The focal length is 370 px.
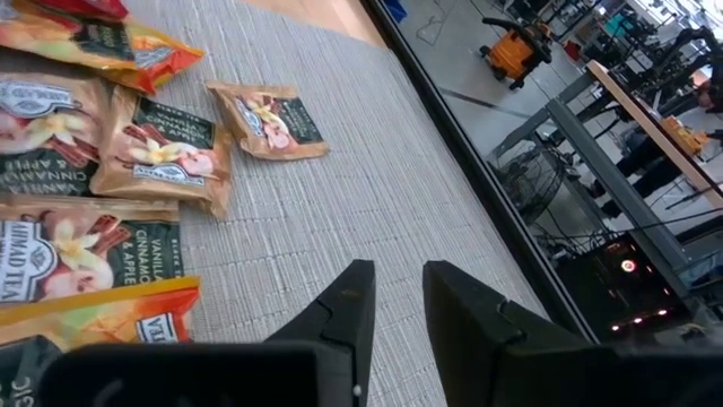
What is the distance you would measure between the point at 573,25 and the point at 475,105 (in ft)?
8.485

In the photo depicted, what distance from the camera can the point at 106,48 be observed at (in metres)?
0.206

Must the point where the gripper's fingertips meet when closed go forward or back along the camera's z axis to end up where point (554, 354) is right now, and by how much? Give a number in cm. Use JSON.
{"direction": "back", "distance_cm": 6.3}

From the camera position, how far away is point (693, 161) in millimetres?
1830

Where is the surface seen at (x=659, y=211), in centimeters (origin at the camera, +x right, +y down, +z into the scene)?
(167.6, 3.7, 205.3)

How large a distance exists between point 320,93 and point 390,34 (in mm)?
199

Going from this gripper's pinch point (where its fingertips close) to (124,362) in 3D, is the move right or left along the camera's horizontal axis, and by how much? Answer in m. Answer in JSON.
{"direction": "left", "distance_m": 0.034}

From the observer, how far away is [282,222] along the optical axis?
0.729 feet

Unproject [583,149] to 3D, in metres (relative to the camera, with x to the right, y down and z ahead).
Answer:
(1.321, -0.334, 2.182)

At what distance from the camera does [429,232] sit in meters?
0.297

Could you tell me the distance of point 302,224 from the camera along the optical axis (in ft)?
0.752

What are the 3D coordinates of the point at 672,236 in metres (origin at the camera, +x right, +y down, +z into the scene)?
(1.727, 0.175, 2.023)

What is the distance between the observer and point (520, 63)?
11.133 ft

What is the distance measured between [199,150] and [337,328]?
18.2cm

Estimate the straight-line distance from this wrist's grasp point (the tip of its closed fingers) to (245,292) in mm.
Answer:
106

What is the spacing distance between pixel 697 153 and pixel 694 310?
873 mm

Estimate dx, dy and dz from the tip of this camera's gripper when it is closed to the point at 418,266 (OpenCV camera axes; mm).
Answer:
(30, 26, 158)

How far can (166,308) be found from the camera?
0.463 feet

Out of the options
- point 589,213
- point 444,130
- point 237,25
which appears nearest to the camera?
point 237,25

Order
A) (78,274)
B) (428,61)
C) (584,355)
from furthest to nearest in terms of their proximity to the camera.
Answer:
(428,61), (78,274), (584,355)

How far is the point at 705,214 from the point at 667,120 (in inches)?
21.02

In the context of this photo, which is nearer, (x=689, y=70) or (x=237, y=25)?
(x=237, y=25)

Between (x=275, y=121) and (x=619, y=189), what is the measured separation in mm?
2345

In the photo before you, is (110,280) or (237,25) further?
(237,25)

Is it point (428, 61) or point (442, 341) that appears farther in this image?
point (428, 61)

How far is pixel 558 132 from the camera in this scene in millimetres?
2459

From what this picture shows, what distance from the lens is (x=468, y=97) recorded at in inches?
114.04
